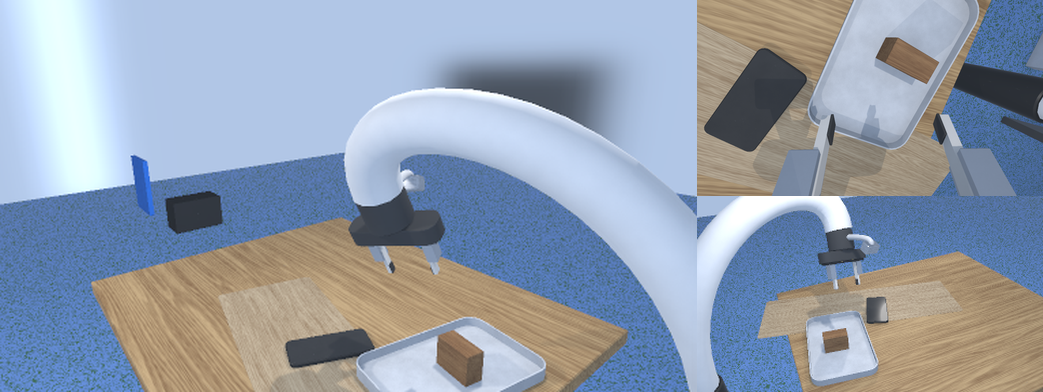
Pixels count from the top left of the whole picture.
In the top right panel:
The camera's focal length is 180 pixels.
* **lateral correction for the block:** right
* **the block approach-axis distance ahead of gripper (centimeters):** 12.1
